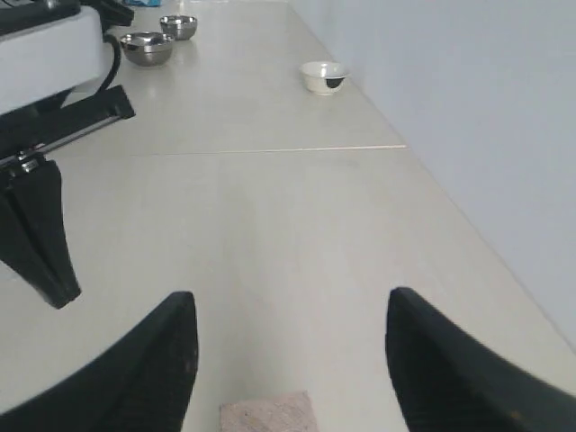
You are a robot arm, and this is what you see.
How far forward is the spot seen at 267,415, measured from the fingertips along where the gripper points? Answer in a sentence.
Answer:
Along the tool axis, the spot seen at 267,415 sits beyond the tool tip by 44 millimetres.
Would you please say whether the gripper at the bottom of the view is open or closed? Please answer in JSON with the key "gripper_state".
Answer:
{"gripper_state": "open"}
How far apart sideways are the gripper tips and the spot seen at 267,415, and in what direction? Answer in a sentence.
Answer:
The horizontal offset in the image from the tool tip to the spot seen at 267,415 is 9 millimetres left.
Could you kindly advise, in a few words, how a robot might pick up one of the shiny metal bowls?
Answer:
Grip its rim gently, keeping it level.
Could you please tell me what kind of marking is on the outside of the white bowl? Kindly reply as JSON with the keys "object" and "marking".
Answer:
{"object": "white bowl", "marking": "dark patch"}
